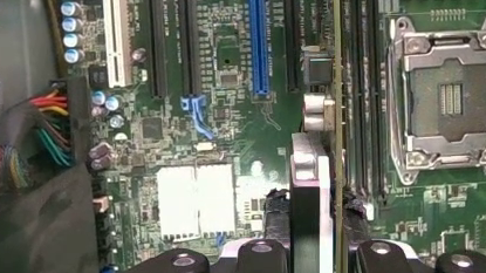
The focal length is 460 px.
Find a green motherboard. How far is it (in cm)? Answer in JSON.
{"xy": [186, 179], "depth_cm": 27.7}
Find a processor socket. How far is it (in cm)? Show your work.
Pixel: (449, 77)
Edge pixels: (446, 32), (452, 168)
Size in pixels = √((452 - 446)² + (168 - 32)²) = 136 px
Actual size ≈ 8.3 cm
Depth = focal length · actual size / size in pixels = 460 · 8.3 / 136 = 28.1 cm
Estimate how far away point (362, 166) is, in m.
0.28
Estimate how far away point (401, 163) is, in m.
0.28
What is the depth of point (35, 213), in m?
0.20
